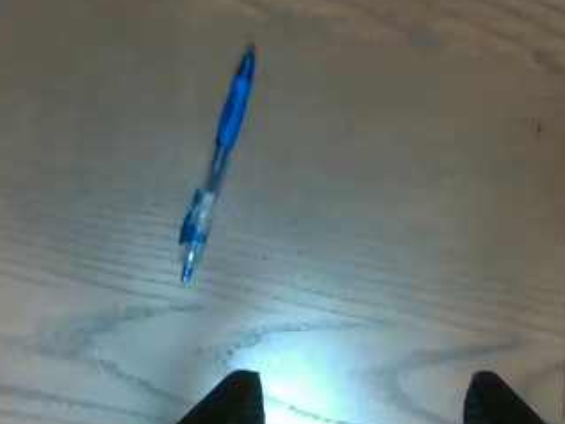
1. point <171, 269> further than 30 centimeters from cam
yes
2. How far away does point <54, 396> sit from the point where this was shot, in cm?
~38.8 centimeters
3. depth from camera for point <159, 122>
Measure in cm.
~35.3 centimeters
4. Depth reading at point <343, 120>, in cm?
~35.3 centimeters
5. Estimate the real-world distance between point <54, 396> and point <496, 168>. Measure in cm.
~31.6 centimeters
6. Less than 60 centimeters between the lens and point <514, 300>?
yes
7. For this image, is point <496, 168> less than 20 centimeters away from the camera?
no
